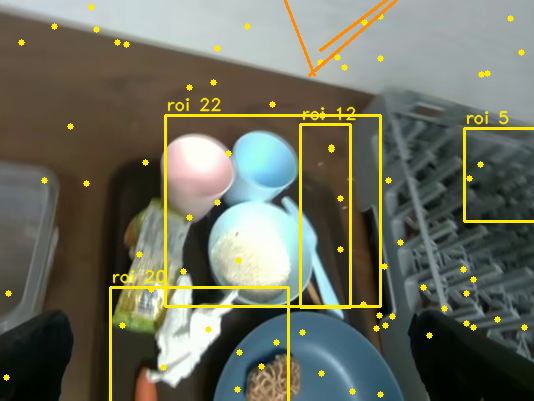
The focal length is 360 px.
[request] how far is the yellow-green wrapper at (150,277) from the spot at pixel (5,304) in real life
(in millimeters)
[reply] 135 mm
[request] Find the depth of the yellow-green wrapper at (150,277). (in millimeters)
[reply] 348 mm
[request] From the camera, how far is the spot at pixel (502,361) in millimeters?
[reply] 69 mm
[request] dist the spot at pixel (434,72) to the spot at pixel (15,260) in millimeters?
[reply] 689 mm
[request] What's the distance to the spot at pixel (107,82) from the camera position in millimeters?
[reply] 482 mm
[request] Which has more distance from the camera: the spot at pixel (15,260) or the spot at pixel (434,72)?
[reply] the spot at pixel (434,72)
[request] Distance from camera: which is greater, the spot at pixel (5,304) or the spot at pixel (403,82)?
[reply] the spot at pixel (403,82)
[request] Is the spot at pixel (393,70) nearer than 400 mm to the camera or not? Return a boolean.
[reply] false
